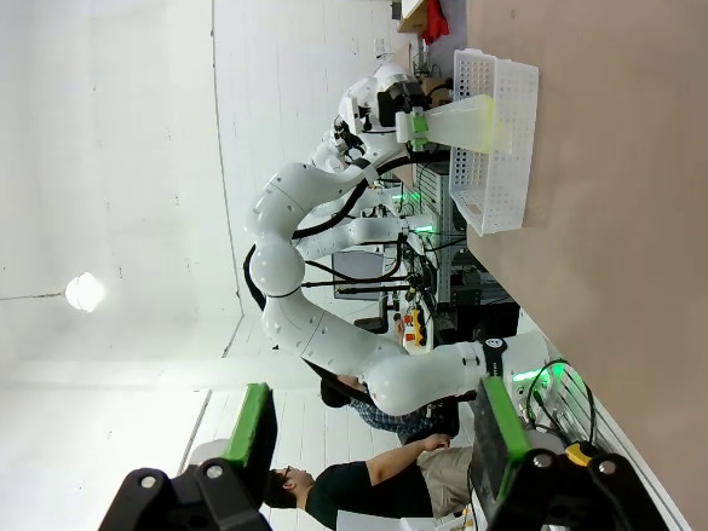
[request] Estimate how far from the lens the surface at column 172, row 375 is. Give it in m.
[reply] It's about 3.732 metres away.
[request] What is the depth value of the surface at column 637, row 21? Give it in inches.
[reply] 13.0 inches, roughly.
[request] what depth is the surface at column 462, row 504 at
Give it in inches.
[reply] 49.0 inches from the camera.
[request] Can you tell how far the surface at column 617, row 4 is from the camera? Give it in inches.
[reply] I'd say 13.8 inches.
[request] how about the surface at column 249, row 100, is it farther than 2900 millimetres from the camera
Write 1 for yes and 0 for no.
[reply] 1
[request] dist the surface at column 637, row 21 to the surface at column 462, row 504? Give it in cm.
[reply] Estimated: 137.4 centimetres.
